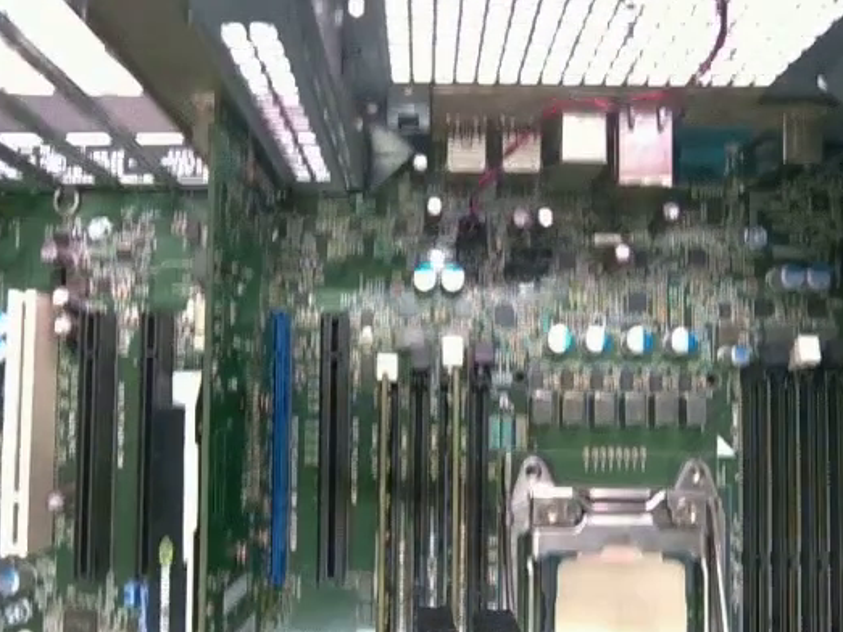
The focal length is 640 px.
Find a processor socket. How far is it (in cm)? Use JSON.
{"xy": [616, 602], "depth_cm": 20.9}
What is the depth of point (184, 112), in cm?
16.1
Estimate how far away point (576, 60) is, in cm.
17.4
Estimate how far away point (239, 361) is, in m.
0.171
